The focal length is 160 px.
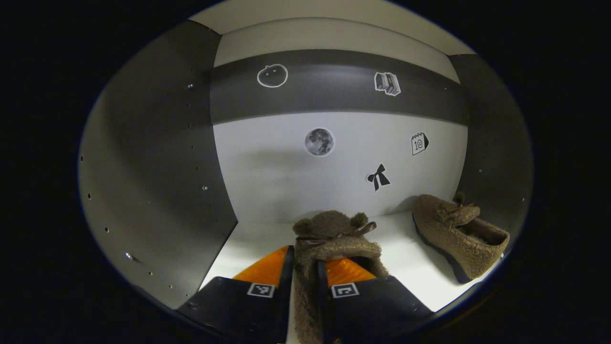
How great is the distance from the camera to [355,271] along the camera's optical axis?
7.9cm

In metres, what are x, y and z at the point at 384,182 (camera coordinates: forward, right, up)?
(0.224, 0.131, -0.014)

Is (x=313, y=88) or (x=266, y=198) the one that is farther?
(x=266, y=198)

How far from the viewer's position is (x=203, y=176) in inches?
7.07

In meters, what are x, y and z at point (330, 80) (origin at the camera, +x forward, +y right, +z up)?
(0.166, 0.035, 0.144)

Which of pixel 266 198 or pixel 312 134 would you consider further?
pixel 266 198

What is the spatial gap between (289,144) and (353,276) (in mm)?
186

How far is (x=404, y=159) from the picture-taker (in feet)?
0.677

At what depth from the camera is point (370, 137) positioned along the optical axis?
19.6 cm

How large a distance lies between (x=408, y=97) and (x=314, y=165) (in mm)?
195

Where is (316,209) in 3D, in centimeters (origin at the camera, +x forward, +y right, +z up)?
(24.7, 2.0, -6.5)

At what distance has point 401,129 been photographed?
0.188 metres

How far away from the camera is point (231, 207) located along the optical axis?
0.251m

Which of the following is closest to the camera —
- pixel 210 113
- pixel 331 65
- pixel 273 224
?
pixel 331 65

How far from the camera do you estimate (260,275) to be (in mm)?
75

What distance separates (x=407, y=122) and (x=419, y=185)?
5.25 inches

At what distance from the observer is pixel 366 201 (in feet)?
0.784

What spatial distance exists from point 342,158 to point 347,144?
2.4 centimetres

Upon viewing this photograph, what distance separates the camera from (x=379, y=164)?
8.35 inches

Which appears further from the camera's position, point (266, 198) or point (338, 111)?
point (266, 198)

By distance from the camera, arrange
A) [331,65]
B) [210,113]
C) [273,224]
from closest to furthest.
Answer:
[331,65], [210,113], [273,224]

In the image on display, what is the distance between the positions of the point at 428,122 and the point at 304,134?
0.694 ft

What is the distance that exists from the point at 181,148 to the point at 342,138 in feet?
0.685
